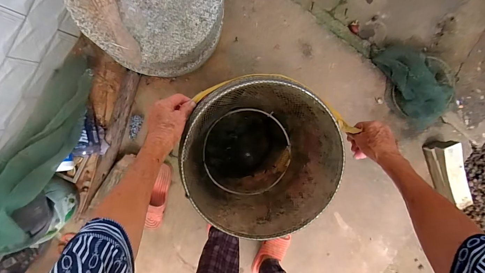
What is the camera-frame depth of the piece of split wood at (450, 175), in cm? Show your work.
Edges: (447, 140), (461, 209)
Physical size across the line of sight: about 23.8 cm
Size in the image = sqrt((461 - 447)^2 + (209 - 140)^2) = 70 px
Focal length: about 250 px
Distance = focal length * physical size / size in the image = 250 * 23.8 / 70 = 85.0 cm
